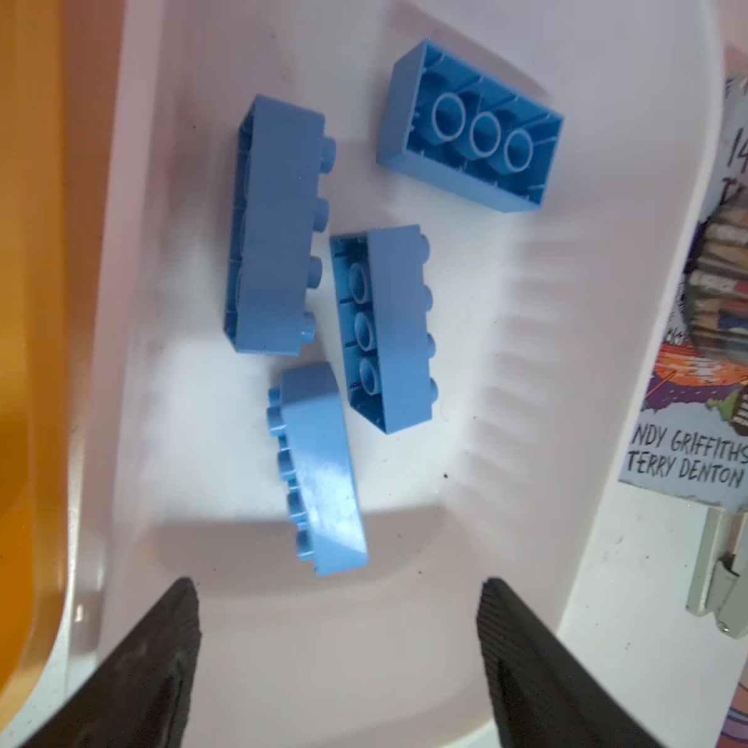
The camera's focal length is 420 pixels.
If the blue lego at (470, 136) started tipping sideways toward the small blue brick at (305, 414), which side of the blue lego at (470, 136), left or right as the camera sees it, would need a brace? left
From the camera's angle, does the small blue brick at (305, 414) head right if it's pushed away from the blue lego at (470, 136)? no
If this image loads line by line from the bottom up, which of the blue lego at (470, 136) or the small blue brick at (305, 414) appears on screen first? the small blue brick
